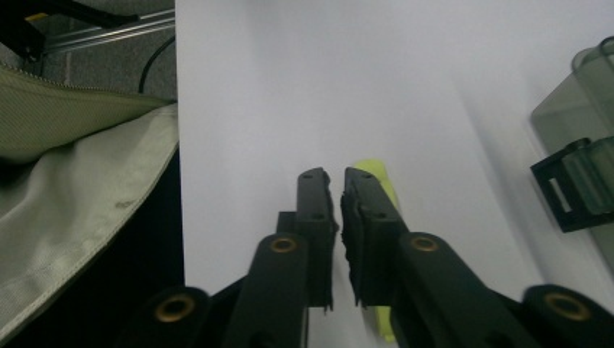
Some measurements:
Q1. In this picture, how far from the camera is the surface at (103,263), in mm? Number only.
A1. 203

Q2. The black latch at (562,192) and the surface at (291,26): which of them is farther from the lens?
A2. surface at (291,26)

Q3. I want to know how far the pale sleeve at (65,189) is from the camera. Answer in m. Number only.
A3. 0.237

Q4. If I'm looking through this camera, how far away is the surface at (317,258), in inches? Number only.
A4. 2.9

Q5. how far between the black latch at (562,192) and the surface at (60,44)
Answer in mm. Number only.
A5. 1431

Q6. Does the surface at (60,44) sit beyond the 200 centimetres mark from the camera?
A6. no

